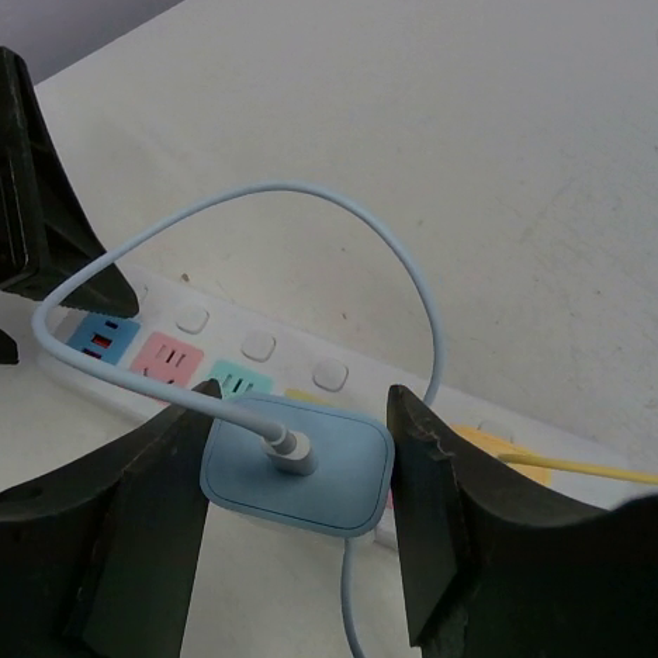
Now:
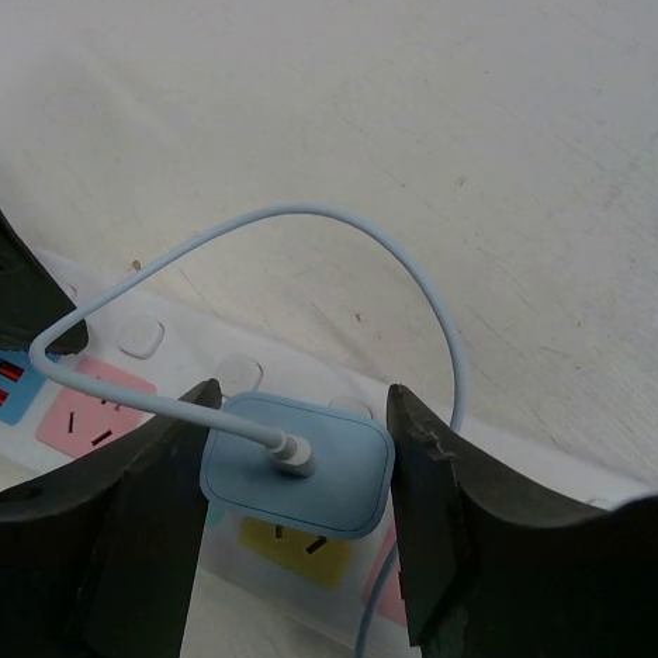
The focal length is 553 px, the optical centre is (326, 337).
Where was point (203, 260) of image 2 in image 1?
[233, 274]
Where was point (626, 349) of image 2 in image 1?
[528, 339]
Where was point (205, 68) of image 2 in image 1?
[236, 134]
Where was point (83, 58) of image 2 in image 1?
[143, 123]
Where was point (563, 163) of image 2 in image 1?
[493, 211]
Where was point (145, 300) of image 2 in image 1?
[196, 297]
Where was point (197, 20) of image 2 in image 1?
[230, 97]
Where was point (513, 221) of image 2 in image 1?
[456, 251]
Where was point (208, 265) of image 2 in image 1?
[237, 277]
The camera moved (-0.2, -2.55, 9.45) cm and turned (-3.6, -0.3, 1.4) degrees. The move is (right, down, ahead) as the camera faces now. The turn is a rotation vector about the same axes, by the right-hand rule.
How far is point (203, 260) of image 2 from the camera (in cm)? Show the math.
In image 1: (233, 274)
Lens distortion: small
With the camera's turn undone = (233, 274) rotated by (3.6, 0.3, -1.4) degrees = (233, 241)
Disparity in x = 233 - 203 = 30 px
Pixels from centre = 233 - 326 = -93 px
Depth = (focal length * move right - pixels from centre * move ahead) / disparity = (553 * (-0.2) - (-93) * 9.45) / 30 = (-110.6 - (-878.85)) / 30 = 768.25 / 30 = 25.6 cm
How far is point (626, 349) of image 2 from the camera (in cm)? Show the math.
In image 1: (528, 339)
Lens distortion: small
With the camera's turn undone = (528, 339) rotated by (3.6, 0.3, -1.4) degrees = (531, 299)
Disparity in x = 531 - 626 = -95 px
Pixels from centre = 531 - 326 = 205 px
Depth = (focal length * move right - pixels from centre * move ahead) / disparity = (553 * (-0.2) - 205 * 9.45) / (-95) = (-110.6 - 1937.25) / (-95) = -2047.85 / (-95) = 21.6 cm
